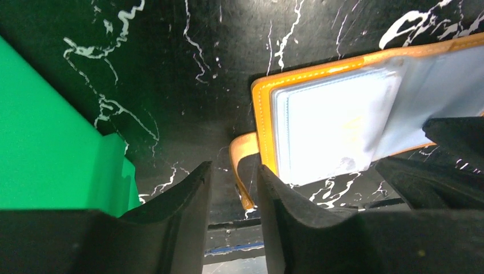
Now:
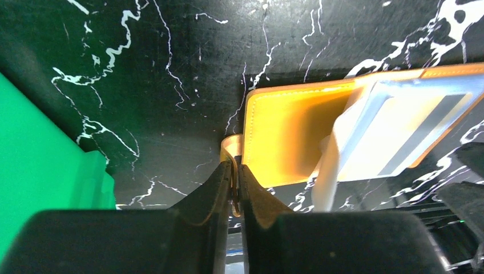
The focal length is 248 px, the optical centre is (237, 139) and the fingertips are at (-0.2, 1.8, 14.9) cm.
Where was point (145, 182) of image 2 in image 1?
[166, 169]
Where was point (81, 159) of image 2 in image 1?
[99, 144]
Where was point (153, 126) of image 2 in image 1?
[172, 104]
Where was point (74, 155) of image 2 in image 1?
[92, 140]
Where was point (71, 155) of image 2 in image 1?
[88, 140]
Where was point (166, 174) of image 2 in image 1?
[188, 159]
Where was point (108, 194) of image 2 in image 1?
[128, 183]
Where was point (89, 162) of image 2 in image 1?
[108, 148]
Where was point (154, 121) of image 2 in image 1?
[173, 98]
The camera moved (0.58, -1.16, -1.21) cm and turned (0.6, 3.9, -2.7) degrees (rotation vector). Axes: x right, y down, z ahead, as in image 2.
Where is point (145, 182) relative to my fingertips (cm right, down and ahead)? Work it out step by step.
In image 1: (166, 169)
Lens distortion: small
Corrected for the turn = (166, 169) rotated by (-0.6, -3.9, 2.7) degrees = (146, 168)
Shift in y = 168 - 182 = -14 px
Pixels from centre = 168 - 139 = 29 px
Depth = (focal length · move down - pixels from centre · move ahead) / shift = (248 · (-1.16) - 29 · (-1.21)) / (-14) = (-287.68 - (-35.09)) / (-14) = -252.59 / (-14) = 18.0 cm
Right of the camera = (x - centre x) · depth / focal length = (145 - 237) · 18.0 / 248 = -6.7 cm
Down from the camera = (y - centre y) · depth / focal length = (182 - 139) · 18.0 / 248 = 3.1 cm
Offset = (right, down, depth) - fingertips = (-6.7, 3.1, 18.0) - (-0.2, 1.8, 14.9) = (-6.5, 1.3, 3.1) cm
Would the fingertips close on that exact spot? no
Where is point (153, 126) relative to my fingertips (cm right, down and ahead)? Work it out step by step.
In image 1: (172, 104)
Lens distortion: small
Corrected for the turn = (172, 104) rotated by (-0.6, -3.9, 2.7) degrees = (155, 102)
Shift in y = 102 - 126 = -24 px
Pixels from centre = 102 - 139 = -37 px
Depth = (focal length · move down - pixels from centre · move ahead) / shift = (248 · (-1.16) - (-37) · (-1.21)) / (-24) = (-287.68 - 44.77) / (-24) = -332.45 / (-24) = 13.9 cm
Right of the camera = (x - centre x) · depth / focal length = (153 - 237) · 13.9 / 248 = -4.7 cm
Down from the camera = (y - centre y) · depth / focal length = (126 - 139) · 13.9 / 248 = -0.7 cm
Offset = (right, down, depth) - fingertips = (-4.7, -0.7, 13.9) - (-0.2, 1.8, 14.9) = (-4.5, -2.5, -1.0) cm
Would the fingertips close on that exact spot? no
